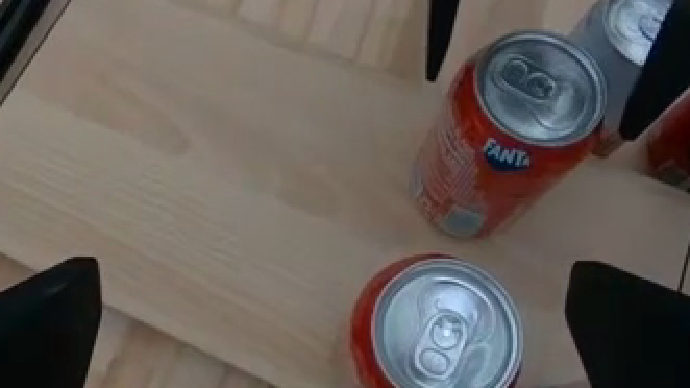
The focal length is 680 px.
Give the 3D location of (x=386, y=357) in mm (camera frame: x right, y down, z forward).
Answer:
(14, 58, 244)

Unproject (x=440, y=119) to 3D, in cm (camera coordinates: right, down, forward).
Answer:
(4.5, -3.6, 32.9)

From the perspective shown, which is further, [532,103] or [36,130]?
[36,130]

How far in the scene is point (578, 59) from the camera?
29.6 centimetres

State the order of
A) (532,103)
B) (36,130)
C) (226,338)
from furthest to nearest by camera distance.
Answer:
(36,130) > (226,338) > (532,103)

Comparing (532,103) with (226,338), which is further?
(226,338)

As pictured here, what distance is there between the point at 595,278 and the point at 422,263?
15.1 centimetres

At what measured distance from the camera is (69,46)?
41.2cm

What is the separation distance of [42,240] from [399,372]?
22.9cm

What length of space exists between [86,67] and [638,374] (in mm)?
388

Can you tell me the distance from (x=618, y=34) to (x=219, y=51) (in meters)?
0.229

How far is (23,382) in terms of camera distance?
0.257ft

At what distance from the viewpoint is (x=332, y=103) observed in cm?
41.6

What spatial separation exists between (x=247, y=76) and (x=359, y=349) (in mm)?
219

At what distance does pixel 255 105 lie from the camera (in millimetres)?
410

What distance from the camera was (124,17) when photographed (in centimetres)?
42.4

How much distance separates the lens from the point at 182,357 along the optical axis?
393 millimetres

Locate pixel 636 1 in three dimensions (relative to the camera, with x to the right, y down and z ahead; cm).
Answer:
(15.2, -10.1, 36.5)

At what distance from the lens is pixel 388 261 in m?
0.383

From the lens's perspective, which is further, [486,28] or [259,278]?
[486,28]

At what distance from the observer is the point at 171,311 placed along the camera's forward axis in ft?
1.184

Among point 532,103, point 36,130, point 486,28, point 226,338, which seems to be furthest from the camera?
point 486,28

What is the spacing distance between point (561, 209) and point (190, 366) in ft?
0.768
